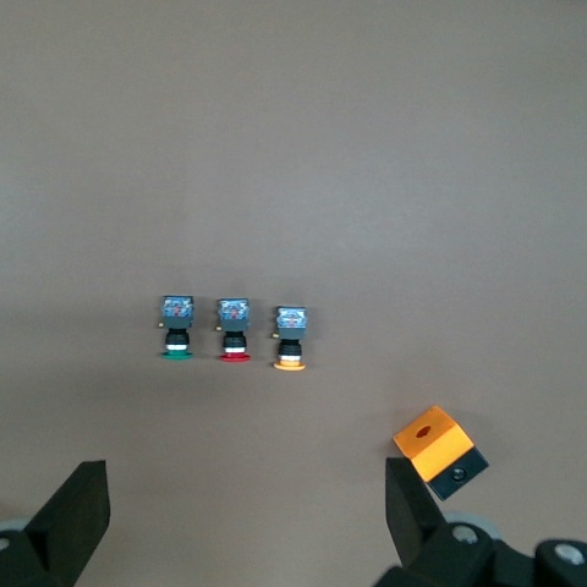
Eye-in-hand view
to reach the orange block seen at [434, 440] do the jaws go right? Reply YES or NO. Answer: YES
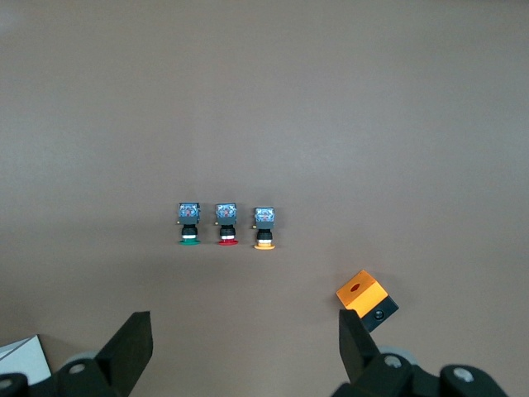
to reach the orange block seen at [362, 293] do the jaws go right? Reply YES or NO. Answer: YES
